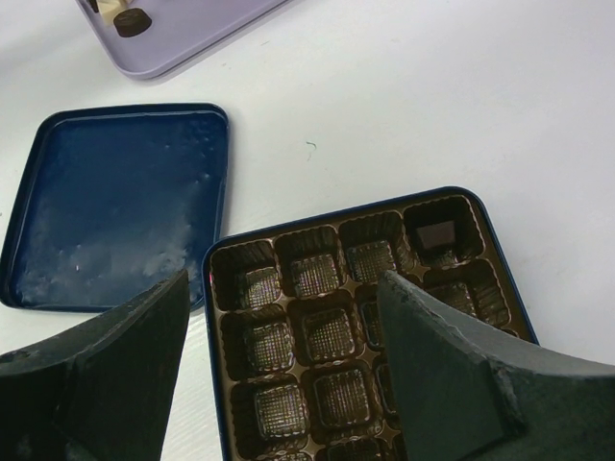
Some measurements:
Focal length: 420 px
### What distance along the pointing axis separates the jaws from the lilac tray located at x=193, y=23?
I'd say 34.3 centimeters.

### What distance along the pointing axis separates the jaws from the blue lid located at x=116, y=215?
I'd say 15.2 centimeters.

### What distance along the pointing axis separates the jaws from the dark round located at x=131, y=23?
I'd say 34.0 centimeters.

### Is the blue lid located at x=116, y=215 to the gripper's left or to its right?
Hmm, left.

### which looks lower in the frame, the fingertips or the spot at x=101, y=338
In the frame, the spot at x=101, y=338 appears lower than the fingertips.

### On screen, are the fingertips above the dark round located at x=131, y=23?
Nope.

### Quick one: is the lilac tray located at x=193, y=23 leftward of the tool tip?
yep

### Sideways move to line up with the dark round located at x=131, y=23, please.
15.3 centimeters to the left.

